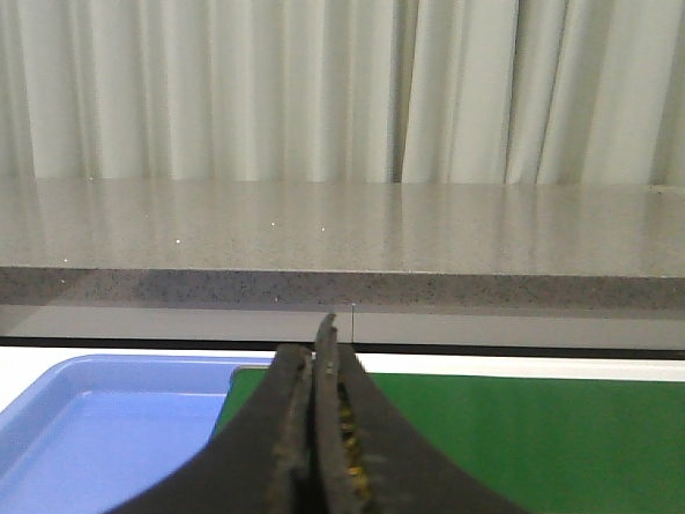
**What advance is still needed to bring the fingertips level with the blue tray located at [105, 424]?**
29.6 cm

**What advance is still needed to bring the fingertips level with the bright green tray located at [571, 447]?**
19.4 cm

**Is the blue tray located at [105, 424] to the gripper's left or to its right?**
Left

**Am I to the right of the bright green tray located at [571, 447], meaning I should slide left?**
No

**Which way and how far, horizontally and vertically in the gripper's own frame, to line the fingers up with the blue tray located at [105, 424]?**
16.8 cm to the left, 22.3 cm down

